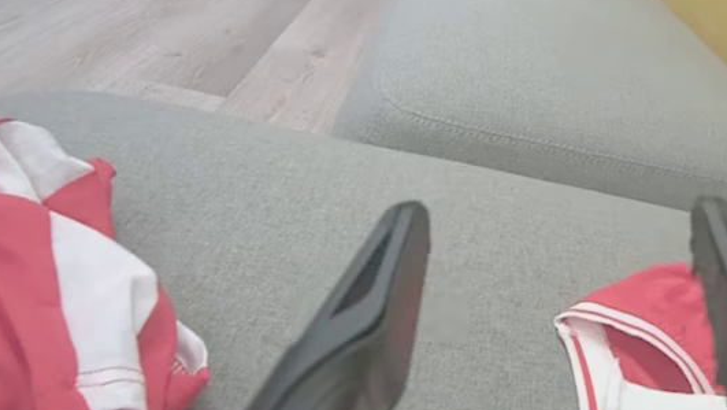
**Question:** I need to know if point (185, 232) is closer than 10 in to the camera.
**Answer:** No

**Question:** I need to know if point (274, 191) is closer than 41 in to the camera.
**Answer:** Yes

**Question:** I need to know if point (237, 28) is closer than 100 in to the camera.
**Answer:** Yes

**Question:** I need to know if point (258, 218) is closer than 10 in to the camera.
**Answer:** No

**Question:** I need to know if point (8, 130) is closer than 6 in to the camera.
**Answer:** No

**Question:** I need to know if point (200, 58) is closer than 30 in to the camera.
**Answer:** No

